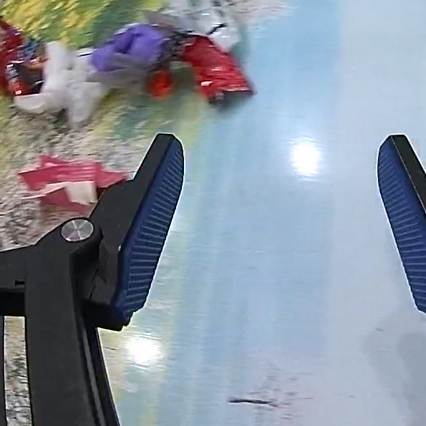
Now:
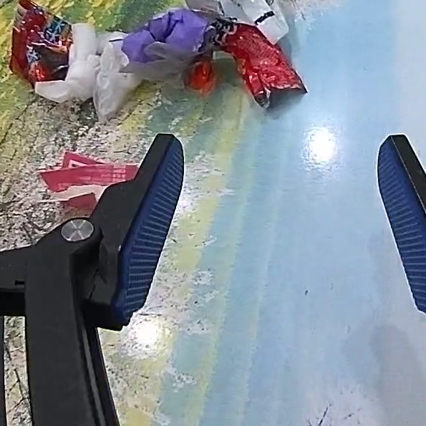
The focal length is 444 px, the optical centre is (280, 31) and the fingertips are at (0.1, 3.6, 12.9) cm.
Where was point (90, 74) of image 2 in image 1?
[63, 86]
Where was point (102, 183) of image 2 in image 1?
[72, 180]
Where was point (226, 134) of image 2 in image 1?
[184, 135]
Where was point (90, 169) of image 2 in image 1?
[62, 168]
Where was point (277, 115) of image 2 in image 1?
[229, 116]
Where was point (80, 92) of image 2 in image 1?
[55, 103]
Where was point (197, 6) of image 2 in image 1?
[155, 21]
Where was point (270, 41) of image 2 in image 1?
[222, 50]
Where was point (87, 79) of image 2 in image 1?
[61, 91]
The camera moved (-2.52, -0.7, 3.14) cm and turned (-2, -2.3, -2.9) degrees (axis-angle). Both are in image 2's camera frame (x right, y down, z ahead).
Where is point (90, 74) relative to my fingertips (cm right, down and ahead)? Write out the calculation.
In image 1: (63, 86)
Lens distortion: too large to triangulate
Depth ~ 31.7 cm
Right of the camera ~ -14.6 cm
Down from the camera ~ 3.2 cm
From the fingertips = (right, down, depth) - fingertips = (-14.6, 3.2, 31.7) - (0.1, 3.6, 12.9) = (-14.7, -0.4, 18.8) cm
Between the fingers? no
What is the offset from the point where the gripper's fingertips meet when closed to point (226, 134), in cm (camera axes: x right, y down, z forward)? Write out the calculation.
In image 1: (184, 135)
Lens distortion: too large to triangulate
Depth ~ 28.4 cm
Right of the camera ~ -3.5 cm
Down from the camera ~ 6.8 cm
From the fingertips = (right, down, depth) - fingertips = (-3.5, 6.8, 28.4) - (0.1, 3.6, 12.9) = (-3.6, 3.2, 15.5) cm
Between the fingers? no
